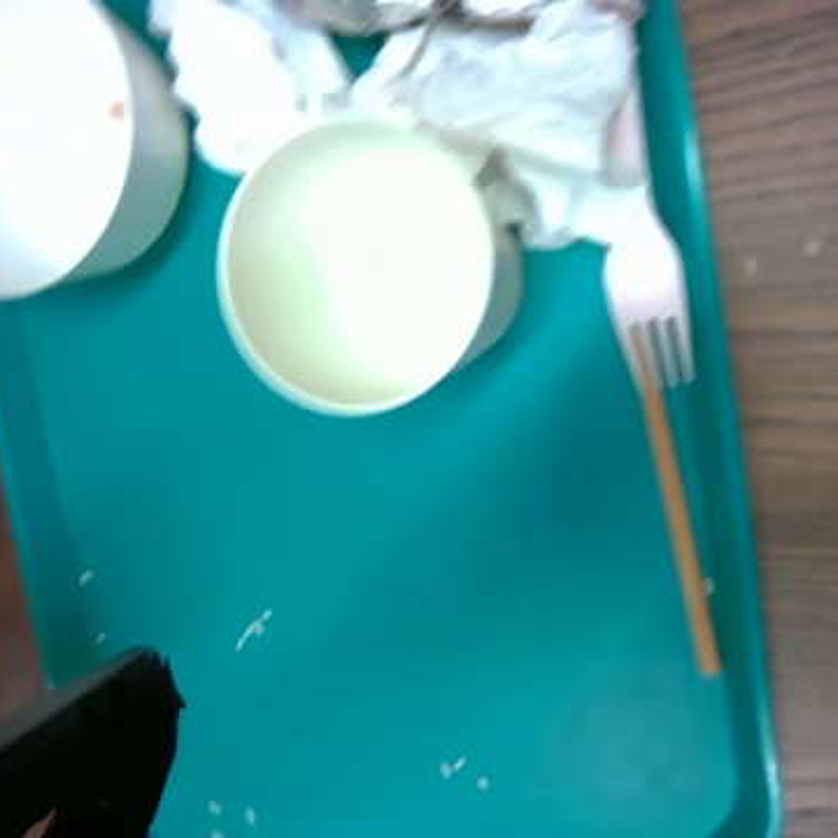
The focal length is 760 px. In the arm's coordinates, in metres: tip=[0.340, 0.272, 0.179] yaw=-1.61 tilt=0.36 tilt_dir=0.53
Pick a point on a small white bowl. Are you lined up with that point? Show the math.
Small white bowl: at (371, 280)
Going straight down, the gripper lands at: (629, 450)
Offset right in the image ≈ -0.071 m
Offset up in the image ≈ 0.057 m
Image right, in the arm's axes = (cos(yaw), sin(yaw)) = (cos(-1.61), sin(-1.61)) = (-0.039, -0.999)
Image up, in the arm's axes = (-sin(yaw), cos(yaw)) = (0.999, -0.039)
Move = offset right * image right + offset up * image up = -0.071 * (-0.039, -0.999) + 0.057 * (0.999, -0.039) = (0.060, 0.069) m
Target = tip + move = (0.340, 0.272) + (0.060, 0.069) = (0.400, 0.341) m
Length of the move = sqrt(0.060^2 + 0.069^2) = 0.091 m
Lined up (within 0.02 m)? 0.091 >= 0.02, so no
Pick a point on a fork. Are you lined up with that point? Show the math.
Fork: at (643, 289)
Going straight down, the gripper lands at: (629, 450)
Offset right in the image ≈ 0.004 m
Offset up in the image ≈ 0.056 m
Image right, in the arm's axes = (cos(yaw), sin(yaw)) = (cos(-1.61), sin(-1.61)) = (-0.039, -0.999)
Image up, in the arm's axes = (-sin(yaw), cos(yaw)) = (0.999, -0.039)
Move = offset right * image right + offset up * image up = 0.004 * (-0.039, -0.999) + 0.056 * (0.999, -0.039) = (0.056, -0.006) m
Target = tip + move = (0.340, 0.272) + (0.056, -0.006) = (0.396, 0.266) m
Length of the move = sqrt(0.056^2 + (-0.006)^2) = 0.056 m
Lined up (within 0.02 m)? 0.056 >= 0.02, so no
